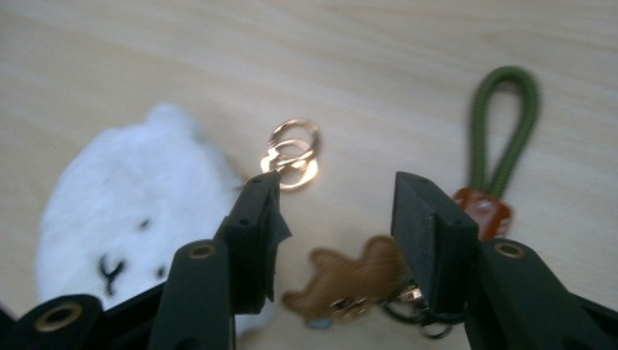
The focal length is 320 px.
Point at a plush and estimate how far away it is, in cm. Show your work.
Position in the image: (131, 212)
Endpoints: (36, 294), (206, 138)
Size in pixels = √((206 - 36)² + (294 - 138)²) = 231 px
Physical size ≈ 12.6 cm
Depth = focal length · physical size / size in pixels = 320 · 12.6 / 231 = 17.5 cm
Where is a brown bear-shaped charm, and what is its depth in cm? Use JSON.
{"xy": [350, 280], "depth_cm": 14.4}
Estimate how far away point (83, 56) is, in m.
0.243
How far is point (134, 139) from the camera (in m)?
0.163
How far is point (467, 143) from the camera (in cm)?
16.0
